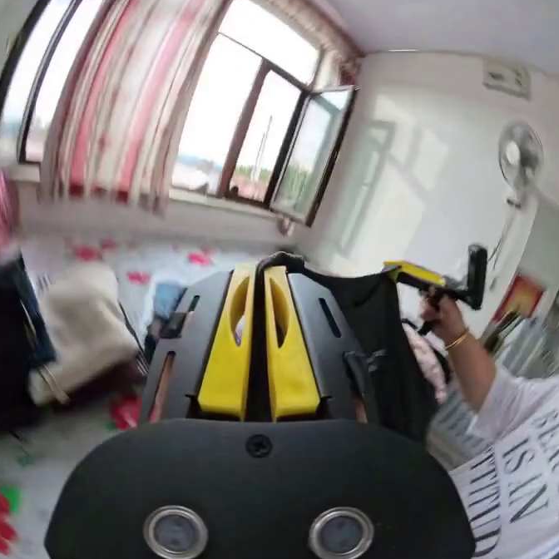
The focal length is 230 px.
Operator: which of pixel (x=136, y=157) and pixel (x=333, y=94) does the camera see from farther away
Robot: Pixel (x=333, y=94)
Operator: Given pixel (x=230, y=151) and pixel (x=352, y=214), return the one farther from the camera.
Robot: Pixel (x=352, y=214)
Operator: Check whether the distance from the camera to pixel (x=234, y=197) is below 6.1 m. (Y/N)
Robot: Y
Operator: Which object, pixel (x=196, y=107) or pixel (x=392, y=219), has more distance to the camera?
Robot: Pixel (x=392, y=219)
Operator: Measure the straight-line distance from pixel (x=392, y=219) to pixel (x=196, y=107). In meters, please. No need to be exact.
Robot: Around 2.3 m
